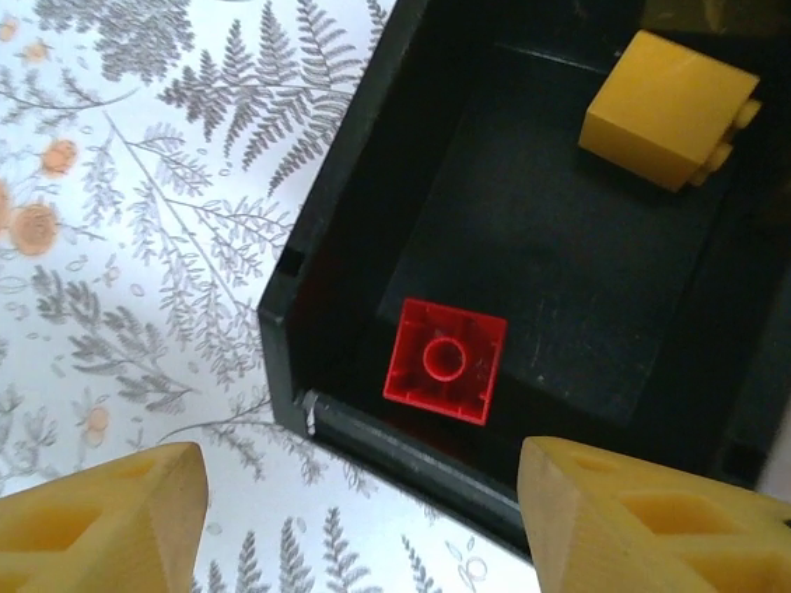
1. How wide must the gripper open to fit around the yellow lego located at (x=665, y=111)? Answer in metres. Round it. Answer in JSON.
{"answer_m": 0.04}
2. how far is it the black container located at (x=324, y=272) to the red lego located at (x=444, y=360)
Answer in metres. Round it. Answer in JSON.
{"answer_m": 0.05}
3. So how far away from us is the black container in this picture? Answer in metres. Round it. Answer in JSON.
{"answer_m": 0.16}
